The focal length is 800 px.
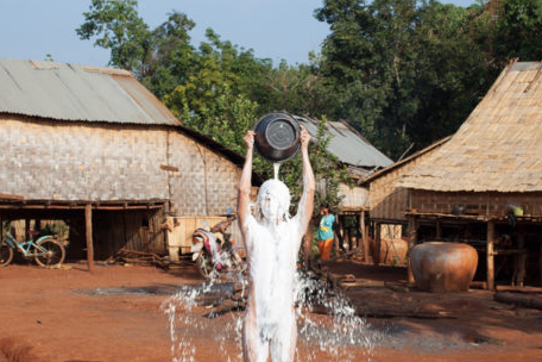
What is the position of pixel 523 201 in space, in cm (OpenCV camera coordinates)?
(591, 49, 1871)

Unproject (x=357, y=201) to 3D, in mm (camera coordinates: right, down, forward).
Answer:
(3544, 860, 32884)

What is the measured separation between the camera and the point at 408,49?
37691 millimetres

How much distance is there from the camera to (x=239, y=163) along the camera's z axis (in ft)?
83.7

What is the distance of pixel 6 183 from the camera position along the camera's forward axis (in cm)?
2172

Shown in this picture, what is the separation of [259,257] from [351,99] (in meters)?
31.4

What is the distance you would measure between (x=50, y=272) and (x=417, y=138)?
19340 millimetres

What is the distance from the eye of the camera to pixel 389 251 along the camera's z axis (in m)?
28.0

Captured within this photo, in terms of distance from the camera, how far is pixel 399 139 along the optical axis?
36859mm

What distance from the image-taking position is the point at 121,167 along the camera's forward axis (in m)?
23.9

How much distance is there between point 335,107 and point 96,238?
585 inches

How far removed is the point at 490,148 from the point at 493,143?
248mm

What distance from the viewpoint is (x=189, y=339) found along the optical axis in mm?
11443

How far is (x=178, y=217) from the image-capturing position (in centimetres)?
2461

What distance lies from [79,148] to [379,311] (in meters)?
12.4

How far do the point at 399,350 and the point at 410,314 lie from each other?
2538 millimetres

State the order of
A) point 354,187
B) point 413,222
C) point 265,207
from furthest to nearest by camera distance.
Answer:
point 354,187
point 413,222
point 265,207

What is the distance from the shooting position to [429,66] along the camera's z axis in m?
34.6

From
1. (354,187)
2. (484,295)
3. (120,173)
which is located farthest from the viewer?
(354,187)

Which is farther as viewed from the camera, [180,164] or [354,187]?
[354,187]

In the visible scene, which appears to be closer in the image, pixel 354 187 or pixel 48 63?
pixel 48 63

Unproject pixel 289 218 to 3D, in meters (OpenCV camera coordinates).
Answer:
(0.15, 0.31, 6.51)
